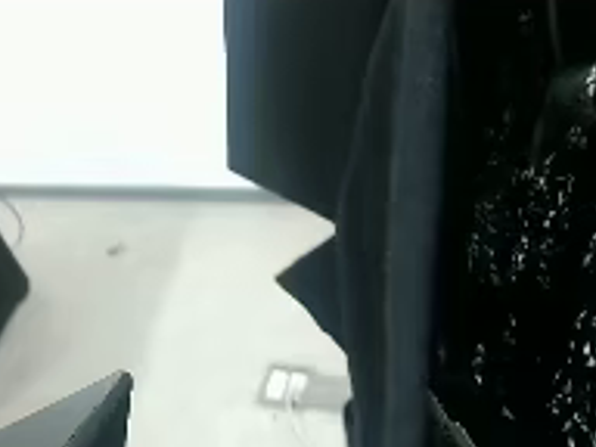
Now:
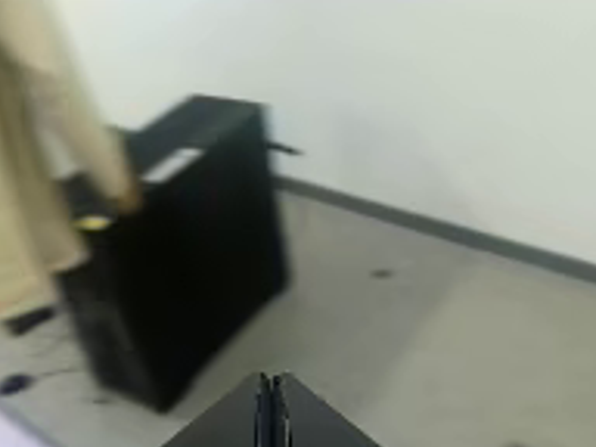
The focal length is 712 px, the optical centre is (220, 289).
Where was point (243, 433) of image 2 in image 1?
on the gripper
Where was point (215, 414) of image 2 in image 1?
on the gripper
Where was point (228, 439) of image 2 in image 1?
on the gripper
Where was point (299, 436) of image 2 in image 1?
on the gripper
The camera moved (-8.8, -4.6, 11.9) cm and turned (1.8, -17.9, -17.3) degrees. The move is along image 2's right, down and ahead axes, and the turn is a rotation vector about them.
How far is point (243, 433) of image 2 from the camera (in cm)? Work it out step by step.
Match in image 1: it moves with the camera, so can't triangulate
Depth by eye ≈ 12.8 cm
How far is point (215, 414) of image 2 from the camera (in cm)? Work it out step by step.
Match in image 1: it moves with the camera, so can't triangulate
Depth by eye ≈ 13.4 cm
